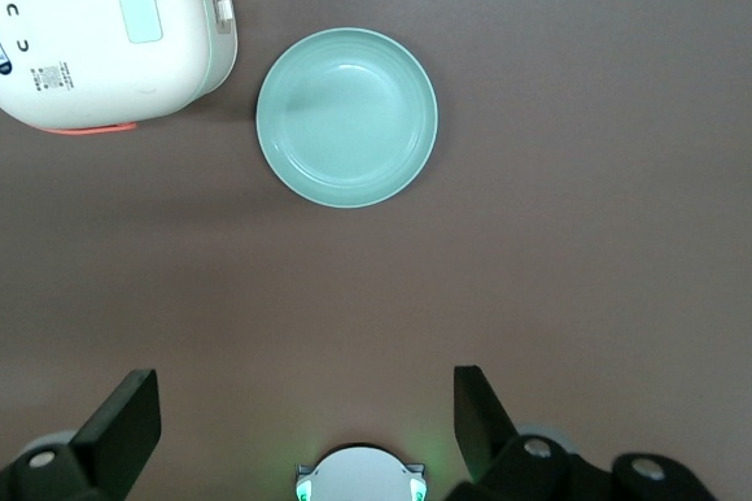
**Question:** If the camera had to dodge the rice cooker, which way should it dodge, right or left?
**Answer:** Right.

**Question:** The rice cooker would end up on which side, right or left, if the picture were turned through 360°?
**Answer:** Left.

